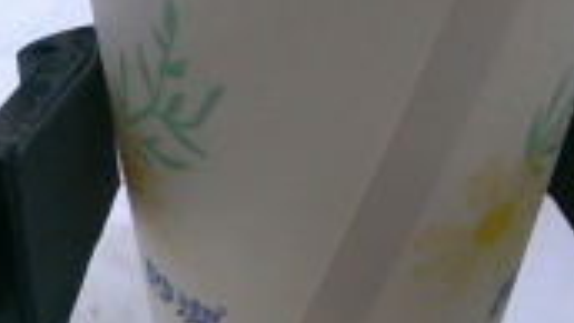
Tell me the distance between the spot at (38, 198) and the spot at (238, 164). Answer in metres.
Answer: The 3D distance between the spot at (38, 198) and the spot at (238, 164) comes to 0.021m.
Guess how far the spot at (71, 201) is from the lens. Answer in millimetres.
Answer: The spot at (71, 201) sits 83mm from the camera.
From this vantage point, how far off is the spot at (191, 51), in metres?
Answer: The camera sees the spot at (191, 51) at a depth of 0.069m.
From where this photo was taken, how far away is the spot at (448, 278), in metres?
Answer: In this image, the depth of the spot at (448, 278) is roughly 0.083m.
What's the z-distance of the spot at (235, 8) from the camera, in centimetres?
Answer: The depth of the spot at (235, 8) is 6.4cm.
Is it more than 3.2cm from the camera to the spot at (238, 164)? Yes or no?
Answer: Yes.
